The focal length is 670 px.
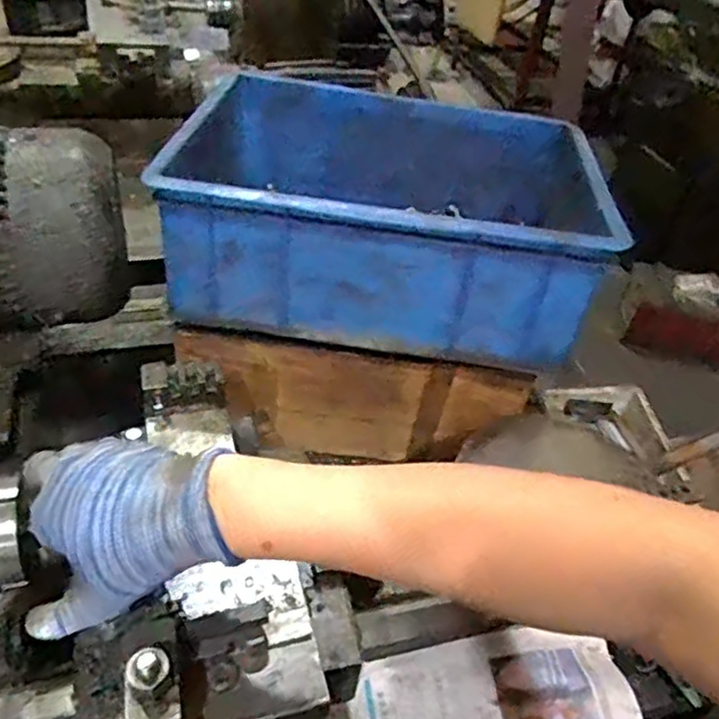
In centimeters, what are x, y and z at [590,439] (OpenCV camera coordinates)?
(21.4, 7.4, 62.4)

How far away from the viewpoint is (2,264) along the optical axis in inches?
23.70

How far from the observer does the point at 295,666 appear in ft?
1.278

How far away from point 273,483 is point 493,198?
1.831ft

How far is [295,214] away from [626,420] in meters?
0.502

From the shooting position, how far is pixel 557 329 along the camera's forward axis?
0.596 metres

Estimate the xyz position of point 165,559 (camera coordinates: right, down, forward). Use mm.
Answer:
(-94, 97, 325)

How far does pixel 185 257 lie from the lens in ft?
1.920

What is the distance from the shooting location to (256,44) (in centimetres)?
120.4

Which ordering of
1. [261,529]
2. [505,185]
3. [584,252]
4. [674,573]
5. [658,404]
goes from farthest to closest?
[658,404]
[505,185]
[584,252]
[261,529]
[674,573]

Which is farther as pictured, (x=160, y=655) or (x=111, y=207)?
(x=111, y=207)

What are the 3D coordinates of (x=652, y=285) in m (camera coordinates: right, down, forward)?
(0.936, -0.236, 2.159)

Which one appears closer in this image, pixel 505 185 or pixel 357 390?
pixel 357 390

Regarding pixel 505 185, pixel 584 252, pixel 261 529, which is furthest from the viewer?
pixel 505 185

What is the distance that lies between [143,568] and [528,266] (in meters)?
0.378

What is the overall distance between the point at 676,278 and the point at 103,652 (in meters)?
2.154

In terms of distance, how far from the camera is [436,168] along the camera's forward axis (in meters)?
0.794

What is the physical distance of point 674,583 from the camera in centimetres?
26.1

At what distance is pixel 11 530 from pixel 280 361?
32.0 centimetres

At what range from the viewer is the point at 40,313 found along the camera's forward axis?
0.635m

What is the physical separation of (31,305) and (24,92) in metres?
0.685

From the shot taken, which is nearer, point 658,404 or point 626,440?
point 626,440

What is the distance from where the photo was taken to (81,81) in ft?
3.734
